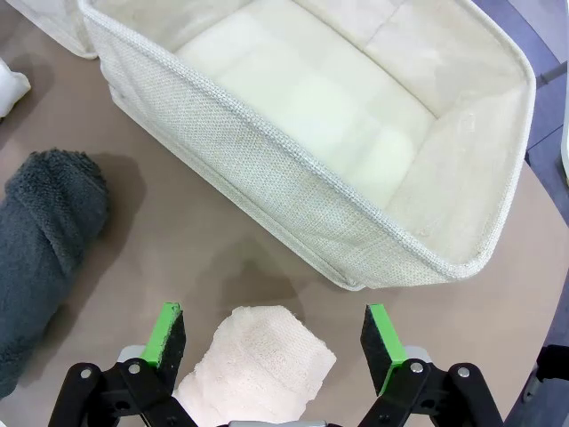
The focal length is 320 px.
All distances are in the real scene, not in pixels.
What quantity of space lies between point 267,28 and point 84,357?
33.6cm

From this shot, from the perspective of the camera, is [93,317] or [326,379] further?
[326,379]

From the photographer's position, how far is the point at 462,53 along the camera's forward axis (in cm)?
23.7

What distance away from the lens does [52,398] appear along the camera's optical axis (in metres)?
0.195

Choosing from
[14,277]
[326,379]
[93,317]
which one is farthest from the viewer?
[326,379]

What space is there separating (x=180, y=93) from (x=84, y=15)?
78 millimetres

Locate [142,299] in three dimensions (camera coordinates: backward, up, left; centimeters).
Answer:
(-22.6, -6.1, 11.0)

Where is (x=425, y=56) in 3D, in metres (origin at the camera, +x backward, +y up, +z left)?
(-0.264, 0.158, -0.136)

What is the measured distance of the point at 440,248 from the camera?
0.590 ft

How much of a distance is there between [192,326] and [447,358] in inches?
9.61

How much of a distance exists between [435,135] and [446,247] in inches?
6.01

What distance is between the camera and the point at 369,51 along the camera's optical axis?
0.293 meters

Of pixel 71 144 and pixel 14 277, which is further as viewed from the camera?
pixel 71 144

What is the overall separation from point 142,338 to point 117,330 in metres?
0.021

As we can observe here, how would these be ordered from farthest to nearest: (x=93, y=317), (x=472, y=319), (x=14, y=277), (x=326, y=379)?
(x=472, y=319) > (x=326, y=379) > (x=93, y=317) > (x=14, y=277)

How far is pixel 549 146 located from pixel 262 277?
5.903 feet

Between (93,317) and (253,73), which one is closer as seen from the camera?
(93,317)

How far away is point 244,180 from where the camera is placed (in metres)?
0.185

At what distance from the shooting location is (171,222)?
0.779 ft

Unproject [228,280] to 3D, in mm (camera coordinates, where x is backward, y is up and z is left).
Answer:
(-241, -47, 44)

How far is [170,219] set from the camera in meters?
0.238

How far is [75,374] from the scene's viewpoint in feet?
0.256

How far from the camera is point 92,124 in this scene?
0.763 ft
